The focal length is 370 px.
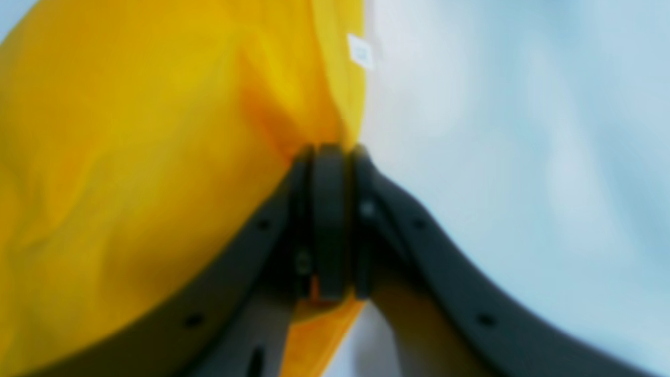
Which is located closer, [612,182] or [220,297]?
[220,297]

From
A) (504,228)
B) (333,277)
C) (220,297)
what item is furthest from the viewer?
(504,228)

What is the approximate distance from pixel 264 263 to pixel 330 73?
0.084 meters

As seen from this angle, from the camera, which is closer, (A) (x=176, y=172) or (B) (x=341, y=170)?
(B) (x=341, y=170)

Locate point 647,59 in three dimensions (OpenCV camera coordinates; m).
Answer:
(0.110, -0.045, 0.125)

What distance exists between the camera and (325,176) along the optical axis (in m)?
0.097

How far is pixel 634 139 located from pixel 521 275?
0.061 m

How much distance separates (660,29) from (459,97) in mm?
71

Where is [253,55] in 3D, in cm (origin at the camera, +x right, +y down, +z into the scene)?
(-3.2, -5.2, 14.4)

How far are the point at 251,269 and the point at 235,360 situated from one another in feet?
0.053

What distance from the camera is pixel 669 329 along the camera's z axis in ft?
0.368

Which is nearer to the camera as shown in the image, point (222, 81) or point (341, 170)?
point (341, 170)

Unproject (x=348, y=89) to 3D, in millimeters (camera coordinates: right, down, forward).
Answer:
(5, -36, 133)

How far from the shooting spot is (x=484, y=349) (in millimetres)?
52

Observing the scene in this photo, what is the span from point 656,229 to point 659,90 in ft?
0.157

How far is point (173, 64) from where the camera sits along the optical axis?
0.152 metres

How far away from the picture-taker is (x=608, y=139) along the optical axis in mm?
126

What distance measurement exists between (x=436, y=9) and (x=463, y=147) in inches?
2.30

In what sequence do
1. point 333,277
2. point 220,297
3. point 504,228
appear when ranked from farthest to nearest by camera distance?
1. point 504,228
2. point 333,277
3. point 220,297

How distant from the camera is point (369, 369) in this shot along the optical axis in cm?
14.5

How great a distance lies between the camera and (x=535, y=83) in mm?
135

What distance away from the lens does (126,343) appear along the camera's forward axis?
0.178 feet

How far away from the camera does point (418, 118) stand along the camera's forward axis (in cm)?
14.7
